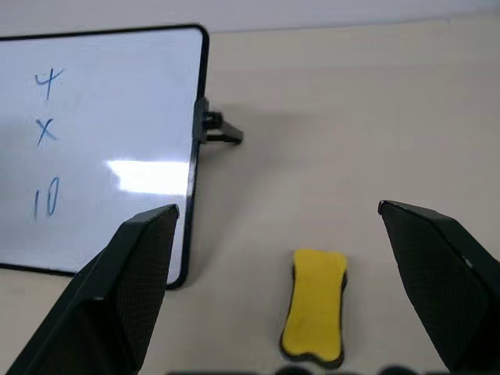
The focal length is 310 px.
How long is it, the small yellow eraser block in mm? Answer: 70 mm
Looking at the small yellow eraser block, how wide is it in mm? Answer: 33 mm
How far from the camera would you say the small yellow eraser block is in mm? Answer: 193 mm
